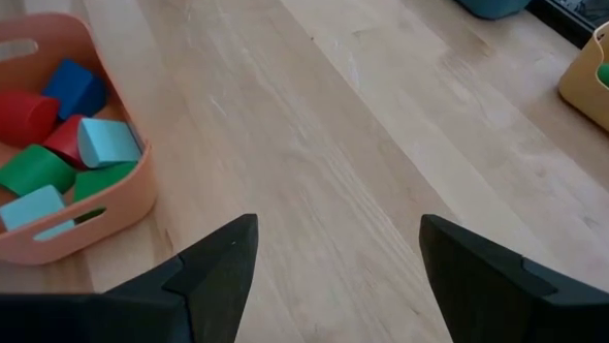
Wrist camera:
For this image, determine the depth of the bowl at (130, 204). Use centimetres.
17.8

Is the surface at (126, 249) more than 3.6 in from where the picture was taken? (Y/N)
Y.

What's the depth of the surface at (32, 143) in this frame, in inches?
8.6

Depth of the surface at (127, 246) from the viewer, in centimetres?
20.8

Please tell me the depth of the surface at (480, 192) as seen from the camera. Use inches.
10.3

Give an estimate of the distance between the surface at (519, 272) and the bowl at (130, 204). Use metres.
0.175

